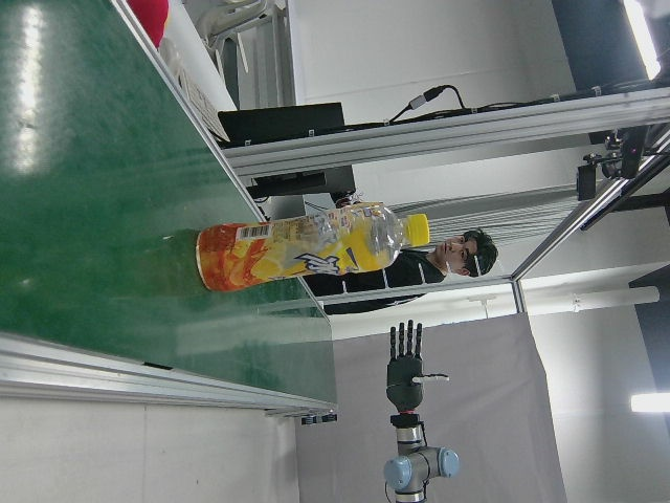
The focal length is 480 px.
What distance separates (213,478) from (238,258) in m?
0.707

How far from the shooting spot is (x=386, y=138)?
0.847 meters

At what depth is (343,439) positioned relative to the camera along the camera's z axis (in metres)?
1.793

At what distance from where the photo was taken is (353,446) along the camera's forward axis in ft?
5.847

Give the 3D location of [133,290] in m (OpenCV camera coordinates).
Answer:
(-0.139, 0.027, 0.331)

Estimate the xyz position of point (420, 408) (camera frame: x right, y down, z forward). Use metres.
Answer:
(0.311, 0.582, 1.796)

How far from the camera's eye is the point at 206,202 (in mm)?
518

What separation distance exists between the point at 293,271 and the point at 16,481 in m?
0.345

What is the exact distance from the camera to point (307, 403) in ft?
3.310

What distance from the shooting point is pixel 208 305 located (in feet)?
1.598

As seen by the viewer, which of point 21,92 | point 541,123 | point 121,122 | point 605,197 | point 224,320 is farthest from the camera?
point 605,197

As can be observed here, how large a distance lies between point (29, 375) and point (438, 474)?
1298 millimetres

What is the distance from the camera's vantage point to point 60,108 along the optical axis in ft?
0.901

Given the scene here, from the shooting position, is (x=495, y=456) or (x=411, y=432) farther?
(x=495, y=456)

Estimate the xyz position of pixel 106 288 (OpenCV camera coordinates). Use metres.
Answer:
(-0.142, 0.023, 0.298)

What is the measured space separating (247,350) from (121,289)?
322 mm

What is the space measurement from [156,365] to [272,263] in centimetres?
14.0

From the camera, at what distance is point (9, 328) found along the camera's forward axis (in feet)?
0.737

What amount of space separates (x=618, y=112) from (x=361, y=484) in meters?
1.469

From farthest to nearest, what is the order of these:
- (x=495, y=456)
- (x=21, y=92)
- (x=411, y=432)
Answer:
1. (x=495, y=456)
2. (x=411, y=432)
3. (x=21, y=92)

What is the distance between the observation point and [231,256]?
45.0 centimetres

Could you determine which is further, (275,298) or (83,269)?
(275,298)

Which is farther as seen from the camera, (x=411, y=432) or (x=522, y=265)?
(x=522, y=265)
